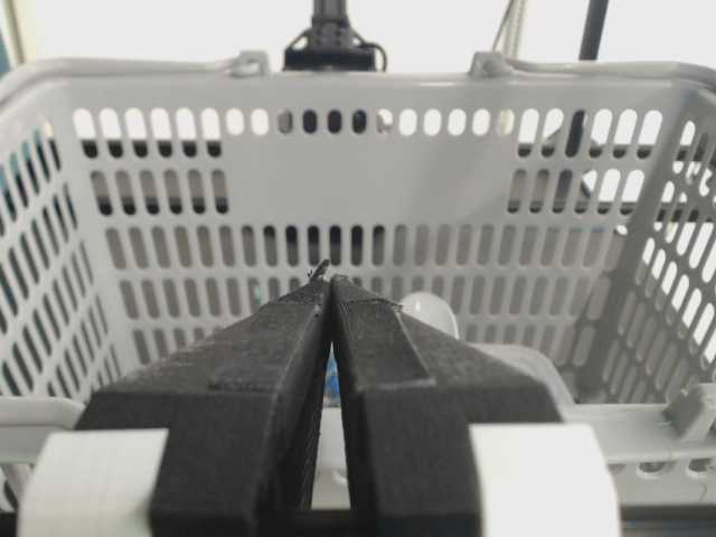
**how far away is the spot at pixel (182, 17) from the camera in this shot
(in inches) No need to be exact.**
41 inches.

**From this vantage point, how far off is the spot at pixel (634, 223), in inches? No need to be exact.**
20 inches.

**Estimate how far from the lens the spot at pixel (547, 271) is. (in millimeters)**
530 millimeters.

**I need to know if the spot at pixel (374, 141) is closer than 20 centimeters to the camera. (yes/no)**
No.

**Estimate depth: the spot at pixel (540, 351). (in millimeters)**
564 millimeters.

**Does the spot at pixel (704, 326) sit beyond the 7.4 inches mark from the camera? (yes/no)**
Yes.

